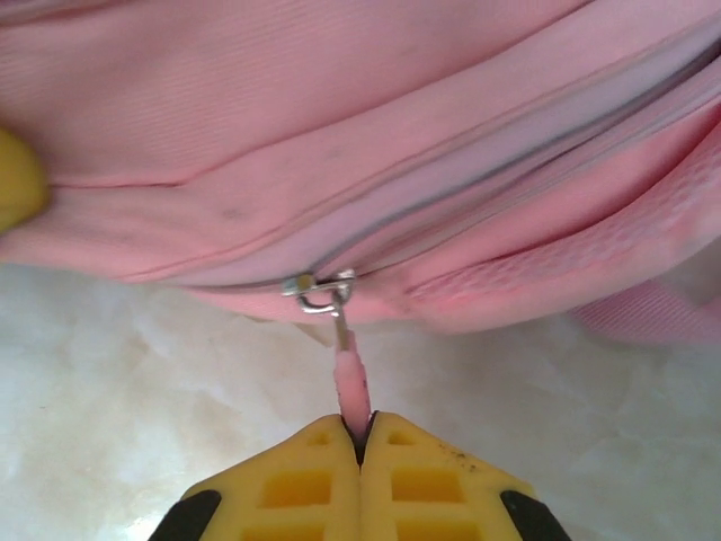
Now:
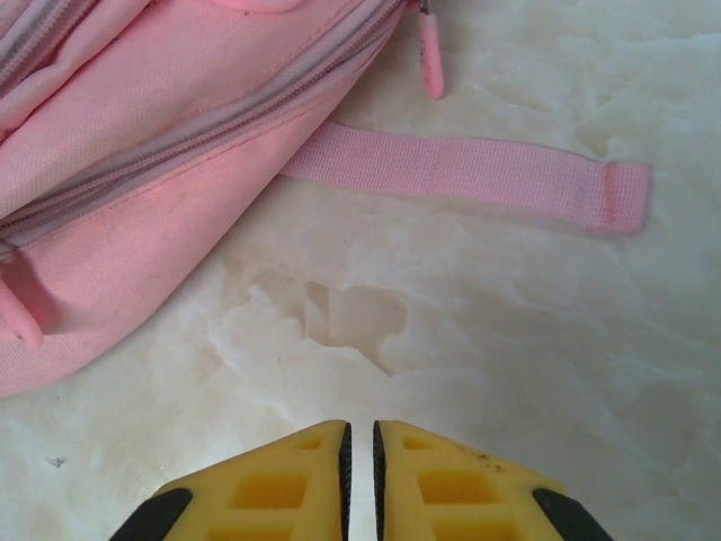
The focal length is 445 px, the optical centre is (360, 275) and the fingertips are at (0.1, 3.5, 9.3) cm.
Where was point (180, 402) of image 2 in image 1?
[106, 396]
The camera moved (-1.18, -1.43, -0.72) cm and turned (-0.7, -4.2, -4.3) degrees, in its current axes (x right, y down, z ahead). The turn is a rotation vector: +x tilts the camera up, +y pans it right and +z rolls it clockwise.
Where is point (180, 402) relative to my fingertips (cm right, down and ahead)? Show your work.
In image 1: (106, 396)
Lens distortion: small
With the camera's turn undone = (106, 396) rotated by (0.7, 4.2, 4.3) degrees = (141, 368)
Parallax in x = 141 - 180 = -39 px
Pixels from centre = 141 - 360 = -219 px
Depth = (focal length · move right - pixels from centre · move ahead) / parallax = (445 · (-1.18) - (-219) · (-0.72)) / (-39) = (-525.1 - 157.68) / (-39) = -682.78 / (-39) = 17.5 cm
Right of the camera = (x - centre x) · depth / focal length = (180 - 360) · 17.5 / 445 = -7.1 cm
Down from the camera = (y - centre y) · depth / focal length = (402 - 275) · 17.5 / 445 = 5.0 cm
From the fingertips = (right, down, depth) - fingertips = (-7.1, 5.0, 17.5) - (0.1, 3.5, 9.3) = (-7.2, 1.5, 8.2) cm
Would closing now pinch that exact spot? no
